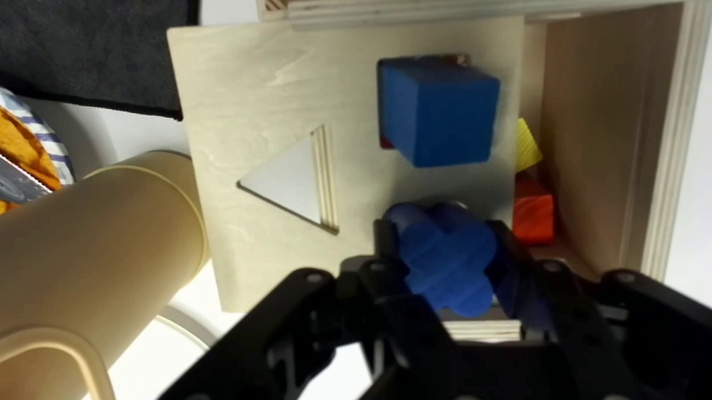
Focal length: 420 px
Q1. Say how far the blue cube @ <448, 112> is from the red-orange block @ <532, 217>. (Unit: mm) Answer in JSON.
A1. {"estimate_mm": 136}

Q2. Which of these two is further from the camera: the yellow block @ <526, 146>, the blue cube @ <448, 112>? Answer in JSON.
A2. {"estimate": "yellow block"}

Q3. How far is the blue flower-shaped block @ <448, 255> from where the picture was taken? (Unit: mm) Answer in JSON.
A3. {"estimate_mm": 142}

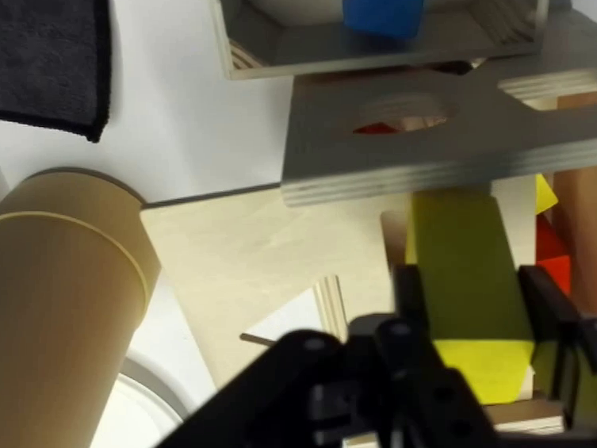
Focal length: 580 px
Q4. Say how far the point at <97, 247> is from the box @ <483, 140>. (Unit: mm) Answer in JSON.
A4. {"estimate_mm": 202}

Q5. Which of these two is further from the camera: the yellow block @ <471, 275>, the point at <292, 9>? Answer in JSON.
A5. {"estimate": "point at <292, 9>"}

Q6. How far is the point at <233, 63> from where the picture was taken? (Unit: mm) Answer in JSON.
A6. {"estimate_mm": 244}

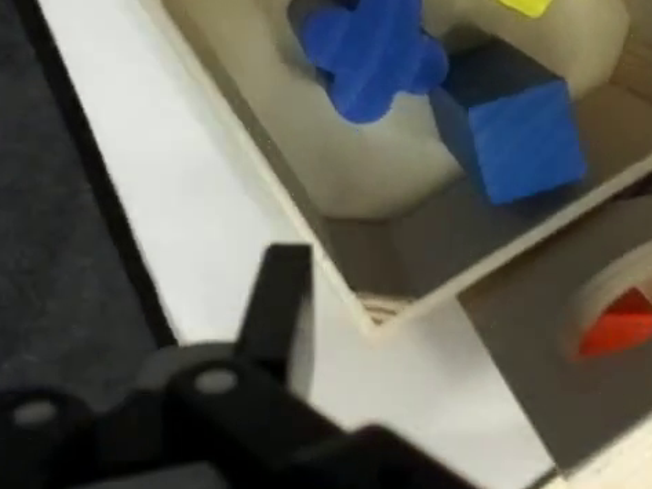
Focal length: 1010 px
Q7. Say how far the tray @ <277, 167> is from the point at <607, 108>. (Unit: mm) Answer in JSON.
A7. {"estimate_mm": 114}

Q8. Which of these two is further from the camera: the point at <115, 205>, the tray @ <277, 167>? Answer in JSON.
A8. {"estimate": "point at <115, 205>"}

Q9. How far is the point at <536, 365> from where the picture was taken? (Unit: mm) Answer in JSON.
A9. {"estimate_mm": 258}

